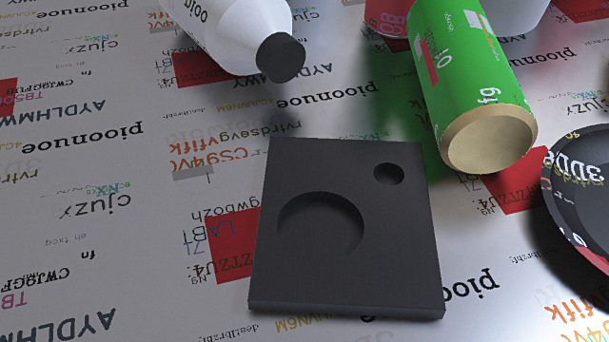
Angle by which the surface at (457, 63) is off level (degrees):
30°
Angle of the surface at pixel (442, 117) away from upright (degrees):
19°
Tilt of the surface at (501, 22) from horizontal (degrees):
83°
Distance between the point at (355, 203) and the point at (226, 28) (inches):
6 in
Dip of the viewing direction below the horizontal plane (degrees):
47°
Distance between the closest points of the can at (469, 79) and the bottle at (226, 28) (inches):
3 in
